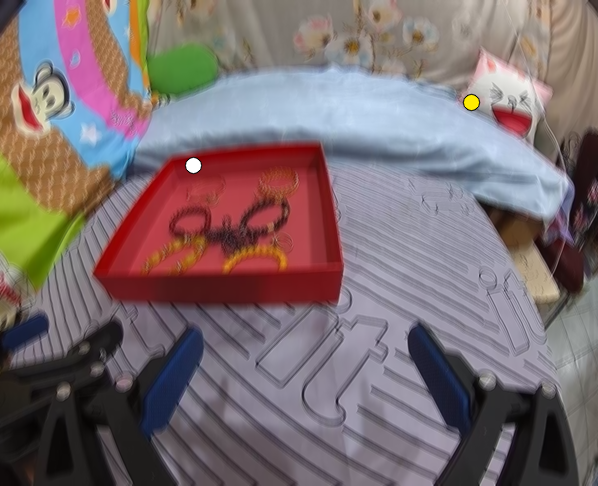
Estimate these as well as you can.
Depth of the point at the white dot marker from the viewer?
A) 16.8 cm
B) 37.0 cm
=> B) 37.0 cm
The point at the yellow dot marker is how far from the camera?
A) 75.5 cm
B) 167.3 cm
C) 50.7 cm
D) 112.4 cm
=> A) 75.5 cm
